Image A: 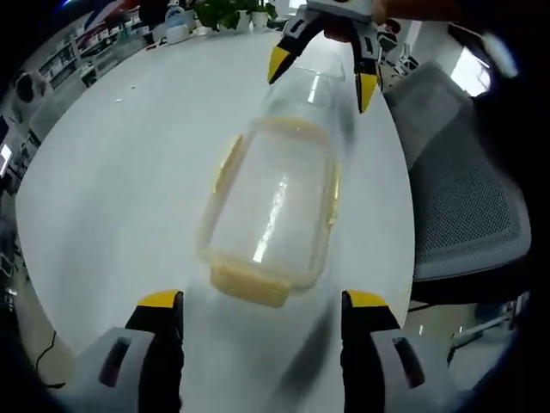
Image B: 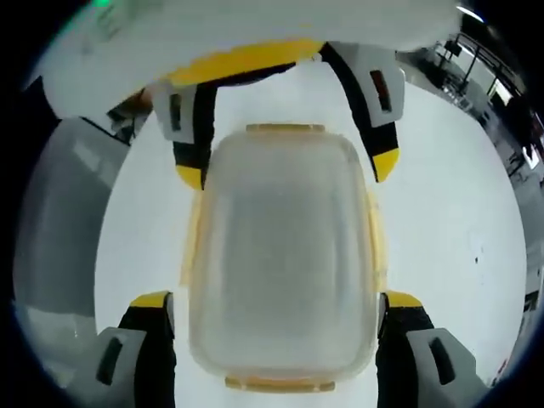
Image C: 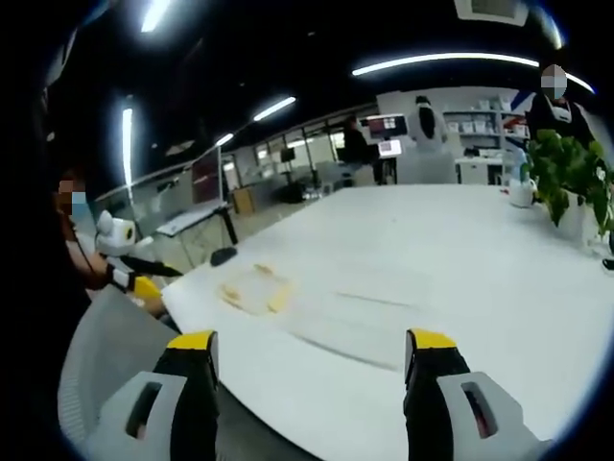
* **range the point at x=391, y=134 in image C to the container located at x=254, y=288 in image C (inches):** 133.4
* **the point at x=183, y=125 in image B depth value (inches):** 3.4
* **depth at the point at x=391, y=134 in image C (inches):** 113.7
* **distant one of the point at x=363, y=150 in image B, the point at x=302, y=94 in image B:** point at x=302, y=94 in image B
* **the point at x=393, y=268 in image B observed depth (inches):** 5.9
